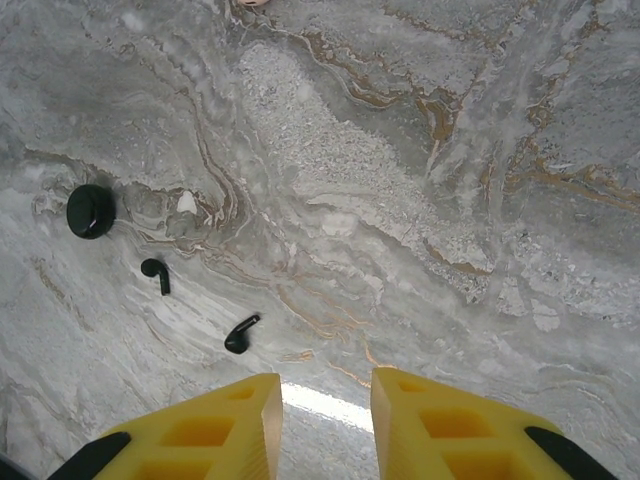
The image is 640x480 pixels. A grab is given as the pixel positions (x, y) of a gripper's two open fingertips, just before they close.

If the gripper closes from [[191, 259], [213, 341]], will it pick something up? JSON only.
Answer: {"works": false, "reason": "misses"}

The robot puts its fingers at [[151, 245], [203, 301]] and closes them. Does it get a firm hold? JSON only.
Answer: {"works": false, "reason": "slips"}

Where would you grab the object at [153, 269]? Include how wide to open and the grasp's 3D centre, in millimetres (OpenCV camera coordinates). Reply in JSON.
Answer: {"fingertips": [[142, 258], [179, 278]], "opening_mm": 46, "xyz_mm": [-130, 23, 316]}

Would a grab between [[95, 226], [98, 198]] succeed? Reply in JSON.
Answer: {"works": false, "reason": "too_narrow"}

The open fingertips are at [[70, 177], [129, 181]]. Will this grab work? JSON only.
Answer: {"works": false, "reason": "slips"}

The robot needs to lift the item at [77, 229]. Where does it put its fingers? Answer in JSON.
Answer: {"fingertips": [[94, 250], [99, 174]]}

